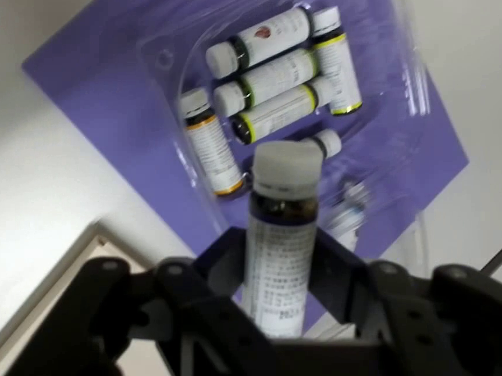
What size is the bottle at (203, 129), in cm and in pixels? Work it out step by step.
Actual span ≈ 8.2 cm
Edge pixels: (187, 92), (231, 193)
Apparent span = √((231 − 187)² + (193 − 92)²) = 110 px
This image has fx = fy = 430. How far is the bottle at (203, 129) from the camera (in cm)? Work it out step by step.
Distance from the camera = focal length × actual span ÷ apparent span = 430 × 8.2 ÷ 110 = 32.1 cm
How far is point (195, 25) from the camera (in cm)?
30.4
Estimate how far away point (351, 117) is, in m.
0.368
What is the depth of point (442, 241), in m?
0.458
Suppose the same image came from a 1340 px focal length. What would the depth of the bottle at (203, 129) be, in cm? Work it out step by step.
Distance from the camera = focal length × actual span ÷ apparent span = 1340 × 8.2 ÷ 110 = 99.9 cm
